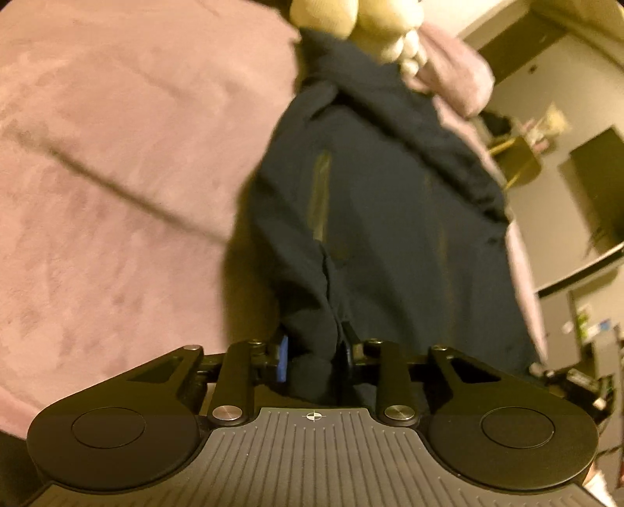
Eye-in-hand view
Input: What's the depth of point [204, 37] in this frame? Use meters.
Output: 0.304 meters.
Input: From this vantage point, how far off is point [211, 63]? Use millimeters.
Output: 287 millimeters.
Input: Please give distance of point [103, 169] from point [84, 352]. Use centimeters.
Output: 13.2 centimeters.
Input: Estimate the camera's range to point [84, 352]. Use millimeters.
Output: 127 millimeters.
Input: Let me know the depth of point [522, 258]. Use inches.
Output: 28.0 inches.
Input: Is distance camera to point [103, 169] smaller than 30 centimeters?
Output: Yep.
